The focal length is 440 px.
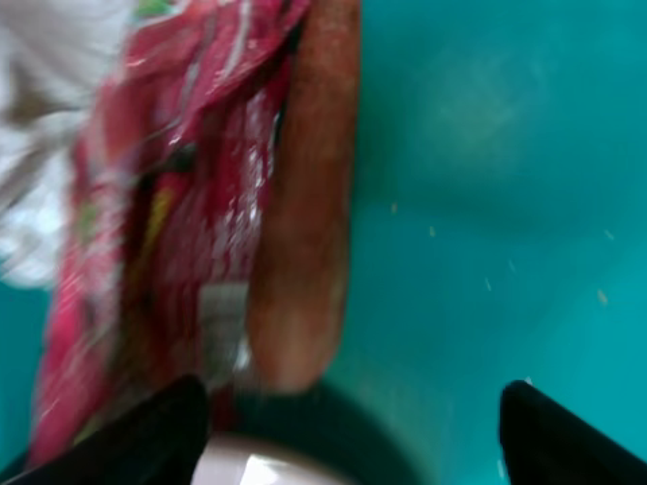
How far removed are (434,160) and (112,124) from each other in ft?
0.284

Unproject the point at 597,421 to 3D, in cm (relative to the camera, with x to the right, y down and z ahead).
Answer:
(9.4, 6.1, 14.2)

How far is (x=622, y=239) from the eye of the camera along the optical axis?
12.9cm

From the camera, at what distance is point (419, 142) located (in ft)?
0.429

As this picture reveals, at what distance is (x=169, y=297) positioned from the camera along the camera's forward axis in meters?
0.116

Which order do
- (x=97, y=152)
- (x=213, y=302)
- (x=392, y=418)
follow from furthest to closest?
(x=392, y=418), (x=213, y=302), (x=97, y=152)

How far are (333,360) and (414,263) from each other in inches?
1.71

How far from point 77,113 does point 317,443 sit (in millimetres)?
127

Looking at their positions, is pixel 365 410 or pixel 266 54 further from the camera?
pixel 365 410

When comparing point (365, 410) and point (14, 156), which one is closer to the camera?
point (14, 156)

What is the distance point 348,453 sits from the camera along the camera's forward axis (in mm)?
156

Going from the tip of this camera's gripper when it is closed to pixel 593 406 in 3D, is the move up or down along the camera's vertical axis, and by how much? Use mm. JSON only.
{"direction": "down", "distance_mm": 22}

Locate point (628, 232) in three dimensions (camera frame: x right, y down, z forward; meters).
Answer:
(0.095, -0.003, 0.128)

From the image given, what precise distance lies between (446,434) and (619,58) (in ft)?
0.430

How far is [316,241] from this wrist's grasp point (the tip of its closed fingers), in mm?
43

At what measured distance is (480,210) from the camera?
0.133 m

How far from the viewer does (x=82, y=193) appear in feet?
0.342

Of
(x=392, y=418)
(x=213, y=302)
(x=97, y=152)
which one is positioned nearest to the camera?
(x=97, y=152)

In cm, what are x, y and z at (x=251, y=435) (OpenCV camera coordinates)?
(-2.6, 7.0, 15.9)

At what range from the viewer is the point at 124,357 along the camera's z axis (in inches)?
4.27

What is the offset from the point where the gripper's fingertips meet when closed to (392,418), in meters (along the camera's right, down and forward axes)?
(0.018, 0.027, 0.056)

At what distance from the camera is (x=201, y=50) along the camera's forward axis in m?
0.107

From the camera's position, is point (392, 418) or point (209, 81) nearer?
point (209, 81)

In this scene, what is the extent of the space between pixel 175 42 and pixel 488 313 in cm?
11.8

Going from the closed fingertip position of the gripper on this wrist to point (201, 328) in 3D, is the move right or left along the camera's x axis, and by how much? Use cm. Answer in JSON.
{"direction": "left", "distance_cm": 4.0}

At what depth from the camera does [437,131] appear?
13.0 cm

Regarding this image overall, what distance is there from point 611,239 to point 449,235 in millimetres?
50
